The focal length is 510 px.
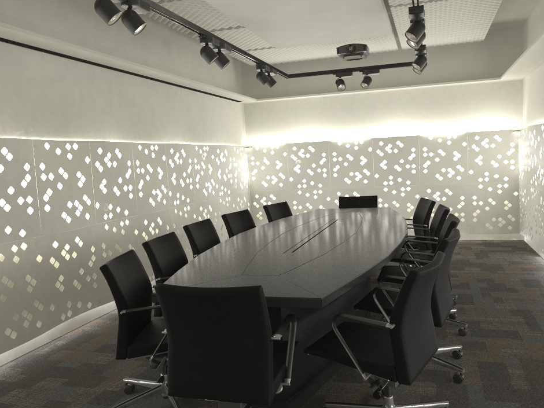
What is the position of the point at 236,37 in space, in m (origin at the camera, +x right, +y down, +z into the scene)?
(-0.37, -1.76, 5.47)

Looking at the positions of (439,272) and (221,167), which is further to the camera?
(221,167)

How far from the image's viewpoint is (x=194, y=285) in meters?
2.26

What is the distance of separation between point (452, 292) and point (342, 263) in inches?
84.1

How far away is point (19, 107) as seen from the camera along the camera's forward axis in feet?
11.2

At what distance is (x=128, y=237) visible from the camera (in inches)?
176

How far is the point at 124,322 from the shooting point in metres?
2.34

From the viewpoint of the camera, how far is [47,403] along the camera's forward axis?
8.69 ft

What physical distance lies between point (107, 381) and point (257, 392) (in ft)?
4.53

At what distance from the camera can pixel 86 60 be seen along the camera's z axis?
13.0ft

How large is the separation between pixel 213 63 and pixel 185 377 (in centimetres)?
517

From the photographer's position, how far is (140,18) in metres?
2.68

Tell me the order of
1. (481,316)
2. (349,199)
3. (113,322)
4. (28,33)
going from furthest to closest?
(349,199) → (113,322) → (481,316) → (28,33)

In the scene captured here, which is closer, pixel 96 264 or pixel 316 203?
pixel 96 264

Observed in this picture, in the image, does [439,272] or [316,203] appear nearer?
[439,272]

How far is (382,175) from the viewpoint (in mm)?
6875

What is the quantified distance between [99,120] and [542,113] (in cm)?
435

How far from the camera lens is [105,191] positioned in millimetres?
4277

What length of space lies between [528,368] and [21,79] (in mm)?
3563

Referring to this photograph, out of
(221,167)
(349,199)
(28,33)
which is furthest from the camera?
(221,167)

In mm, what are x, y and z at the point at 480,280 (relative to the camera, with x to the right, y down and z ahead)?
(1888, 698, 4633)

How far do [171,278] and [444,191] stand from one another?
198 inches

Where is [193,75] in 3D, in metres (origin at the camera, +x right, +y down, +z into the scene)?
(-0.90, -1.48, 5.92)
